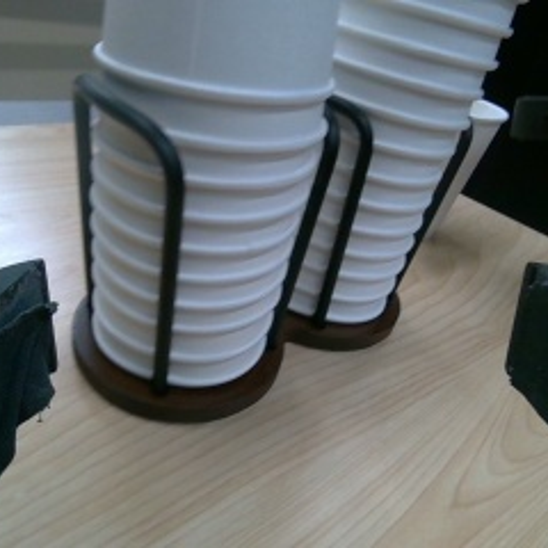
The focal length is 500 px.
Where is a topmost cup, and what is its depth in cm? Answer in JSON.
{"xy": [243, 46], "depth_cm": 14.3}
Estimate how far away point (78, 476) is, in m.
0.190
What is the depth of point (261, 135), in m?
0.157
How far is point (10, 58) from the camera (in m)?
1.457
